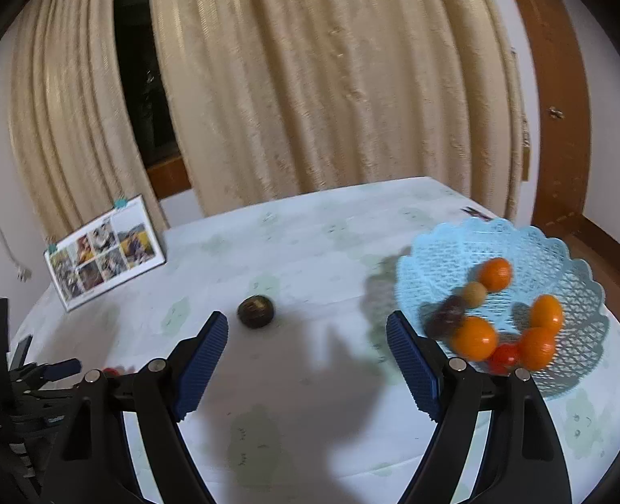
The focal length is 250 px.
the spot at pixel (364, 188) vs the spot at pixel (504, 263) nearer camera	spot at pixel (504, 263)
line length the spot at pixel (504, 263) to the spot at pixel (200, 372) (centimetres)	26.6
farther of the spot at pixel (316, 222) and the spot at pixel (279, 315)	spot at pixel (316, 222)
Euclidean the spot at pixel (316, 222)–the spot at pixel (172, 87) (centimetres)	54.7
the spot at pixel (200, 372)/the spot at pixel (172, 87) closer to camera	spot at pixel (200, 372)
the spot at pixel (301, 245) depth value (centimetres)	37.4
